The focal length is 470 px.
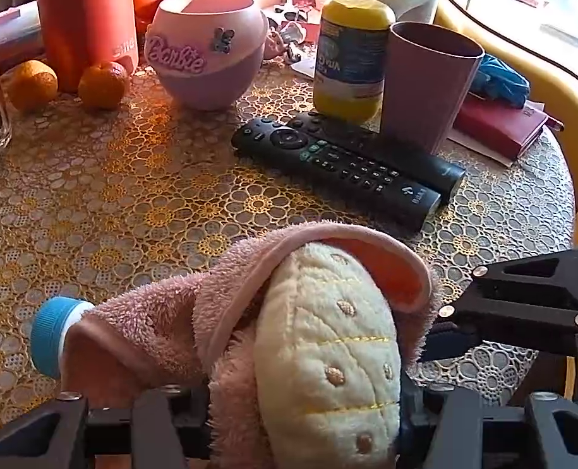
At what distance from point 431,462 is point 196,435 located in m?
0.049

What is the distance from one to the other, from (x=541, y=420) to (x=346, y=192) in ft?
0.869

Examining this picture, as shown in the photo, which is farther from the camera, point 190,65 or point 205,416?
point 190,65

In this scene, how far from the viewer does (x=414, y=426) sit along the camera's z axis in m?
0.095

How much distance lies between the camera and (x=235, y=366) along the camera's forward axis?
103 millimetres

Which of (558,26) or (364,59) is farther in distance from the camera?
(558,26)

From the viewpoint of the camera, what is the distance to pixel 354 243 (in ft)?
0.420

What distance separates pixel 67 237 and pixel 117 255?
0.042m

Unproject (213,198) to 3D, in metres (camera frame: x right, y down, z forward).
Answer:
(-0.053, -0.025, 0.330)

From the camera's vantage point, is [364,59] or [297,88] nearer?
[364,59]

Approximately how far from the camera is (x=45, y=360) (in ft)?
0.618

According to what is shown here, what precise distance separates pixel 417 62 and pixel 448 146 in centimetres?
11.1

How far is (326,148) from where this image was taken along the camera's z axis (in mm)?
358

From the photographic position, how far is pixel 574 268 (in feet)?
0.583

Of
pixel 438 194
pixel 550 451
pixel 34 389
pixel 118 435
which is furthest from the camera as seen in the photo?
pixel 438 194

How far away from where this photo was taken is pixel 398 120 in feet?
1.233

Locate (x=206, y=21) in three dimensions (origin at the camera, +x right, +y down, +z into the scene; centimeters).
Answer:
(-6.6, -16.8, 34.3)

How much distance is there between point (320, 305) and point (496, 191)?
1.049 feet

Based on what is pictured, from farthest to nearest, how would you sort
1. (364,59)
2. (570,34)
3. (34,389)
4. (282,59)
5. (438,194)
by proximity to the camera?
(570,34), (282,59), (364,59), (438,194), (34,389)

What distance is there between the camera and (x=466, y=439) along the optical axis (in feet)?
0.249

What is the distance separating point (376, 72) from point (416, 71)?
45 mm

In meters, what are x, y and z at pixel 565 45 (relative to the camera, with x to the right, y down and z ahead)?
(1.491, -1.049, 2.109)

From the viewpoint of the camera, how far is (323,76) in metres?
0.386
